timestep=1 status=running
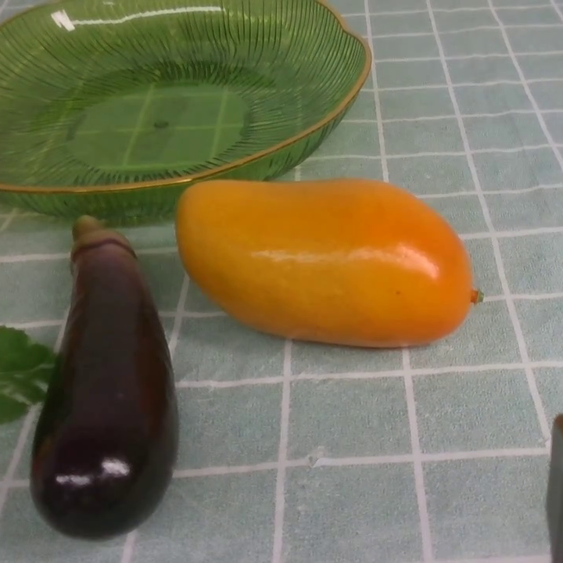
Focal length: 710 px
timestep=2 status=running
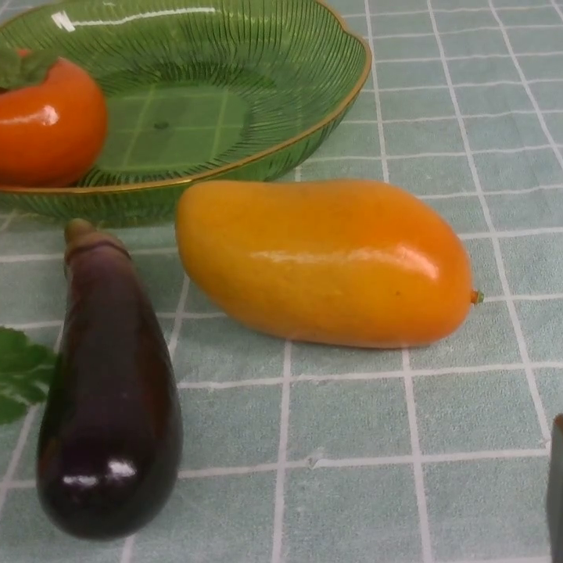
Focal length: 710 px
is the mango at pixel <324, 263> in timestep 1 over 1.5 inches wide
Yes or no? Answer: yes
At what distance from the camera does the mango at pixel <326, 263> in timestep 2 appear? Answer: It's roughly 10 inches from the lens.
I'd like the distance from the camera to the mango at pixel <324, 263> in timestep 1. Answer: The depth is 10 inches.
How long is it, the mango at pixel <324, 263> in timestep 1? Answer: It comes to about 4 inches.
